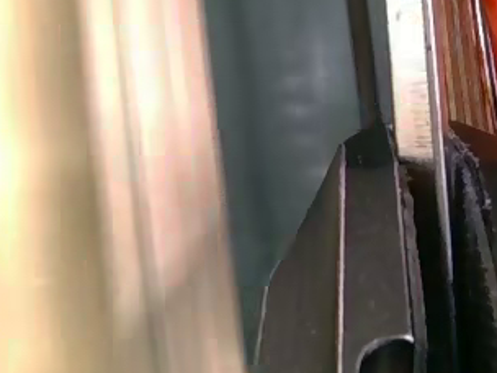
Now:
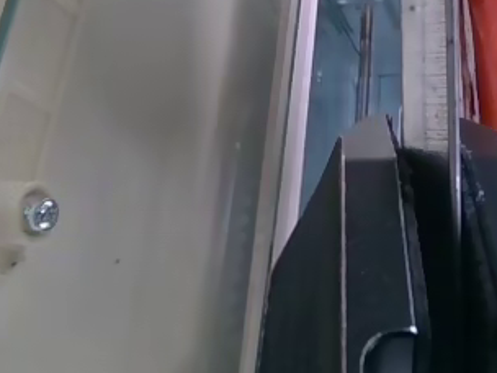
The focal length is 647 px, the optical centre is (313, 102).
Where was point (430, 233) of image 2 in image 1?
on the gripper
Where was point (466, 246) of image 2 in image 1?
on the gripper
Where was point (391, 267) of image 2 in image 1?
on the gripper
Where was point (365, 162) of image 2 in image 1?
on the gripper
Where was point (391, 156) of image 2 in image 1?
on the gripper
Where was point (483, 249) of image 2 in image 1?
on the gripper
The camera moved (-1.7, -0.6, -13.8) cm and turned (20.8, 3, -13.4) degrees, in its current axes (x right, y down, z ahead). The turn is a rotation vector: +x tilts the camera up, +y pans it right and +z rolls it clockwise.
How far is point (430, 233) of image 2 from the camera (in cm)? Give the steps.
In image 1: it moves with the camera, so can't triangulate
Estimated depth ~ 7.1 cm
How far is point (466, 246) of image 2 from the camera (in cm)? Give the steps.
In image 1: it moves with the camera, so can't triangulate
Estimated depth ~ 6.7 cm
